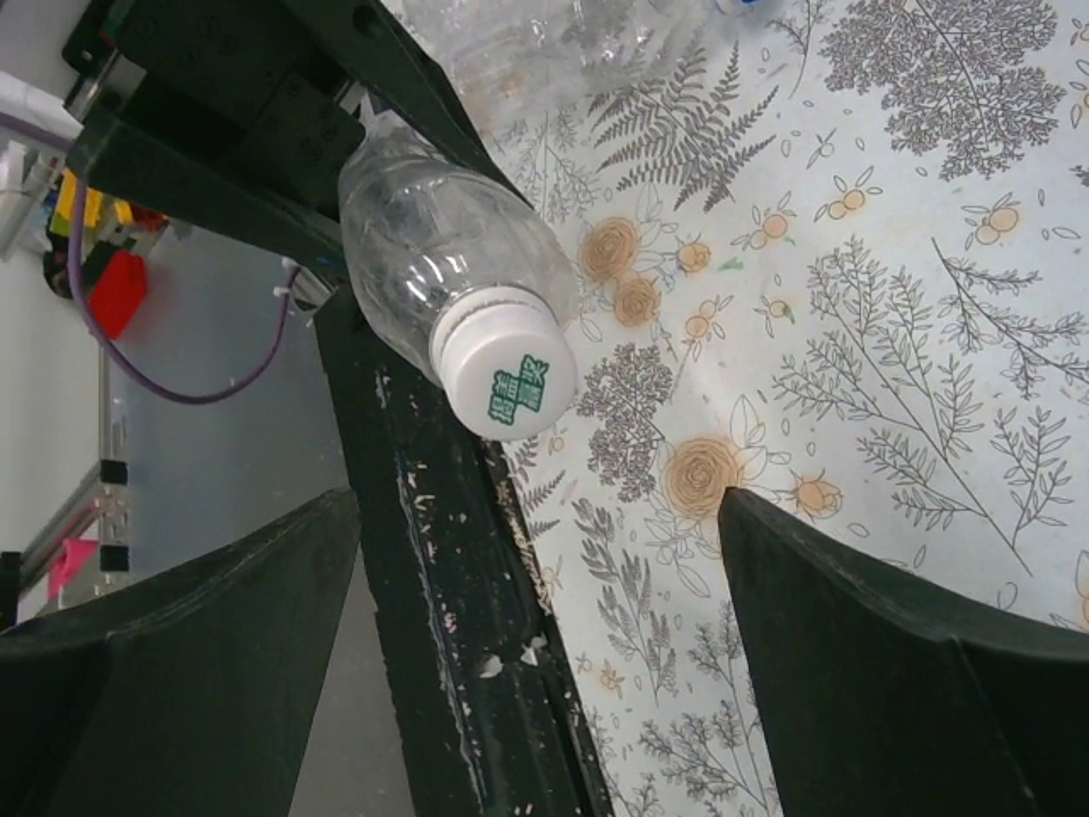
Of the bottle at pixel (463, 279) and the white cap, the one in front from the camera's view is the white cap.
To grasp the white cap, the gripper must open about 3 centimeters.
